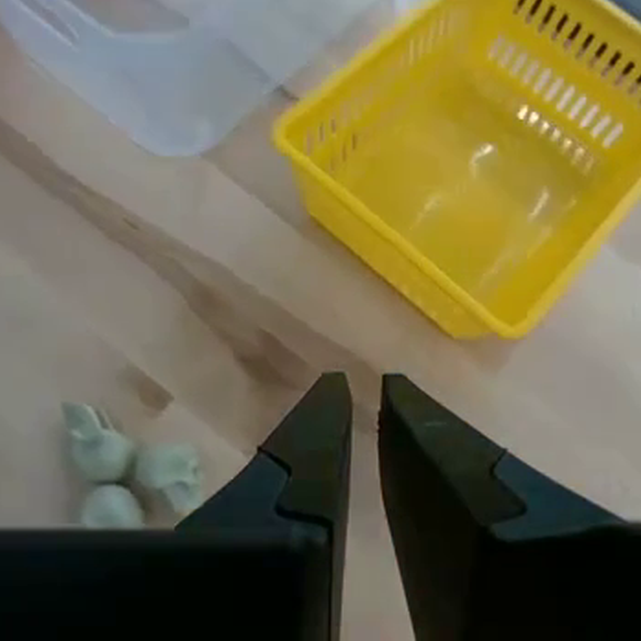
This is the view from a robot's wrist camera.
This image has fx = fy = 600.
estimated width of the small white trinket at (103, 447) (mm): 17
